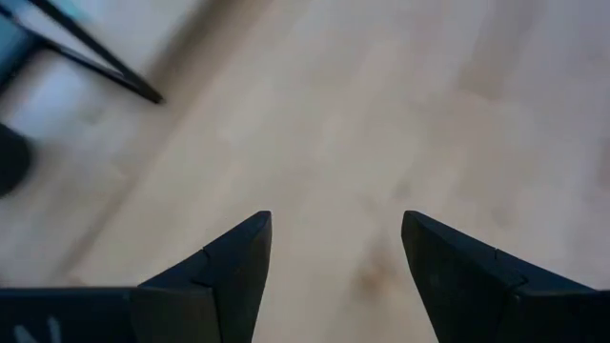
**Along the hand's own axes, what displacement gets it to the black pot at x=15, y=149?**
left by 0.327 meters, down by 0.031 meters, forward by 0.221 meters

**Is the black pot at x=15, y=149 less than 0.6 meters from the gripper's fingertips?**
yes

